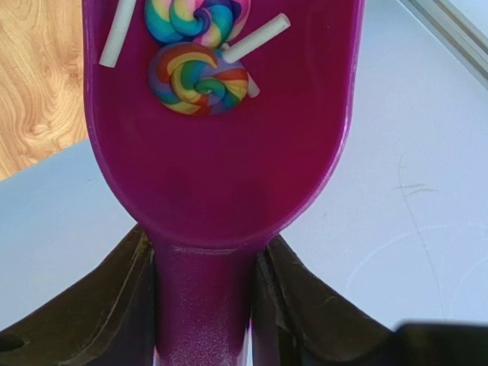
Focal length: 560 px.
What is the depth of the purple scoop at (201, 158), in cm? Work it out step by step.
True span ≈ 5.1 cm
Endpoints: (97, 158), (336, 158)
Span in pixels = 336 - 97 = 239 px
Distance from the camera = focal length · true span / span in pixels = 560 · 5.1 / 239 = 11.9 cm
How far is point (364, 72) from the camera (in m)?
0.68
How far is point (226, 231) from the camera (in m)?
0.12
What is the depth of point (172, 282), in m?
0.12
